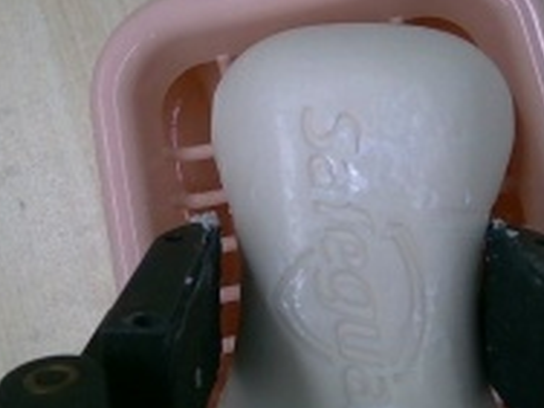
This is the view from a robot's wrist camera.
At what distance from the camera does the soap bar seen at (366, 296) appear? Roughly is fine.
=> 8 cm
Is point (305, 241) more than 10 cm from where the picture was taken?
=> no
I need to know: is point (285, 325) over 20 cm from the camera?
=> no
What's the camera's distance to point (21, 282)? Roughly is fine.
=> 14 cm
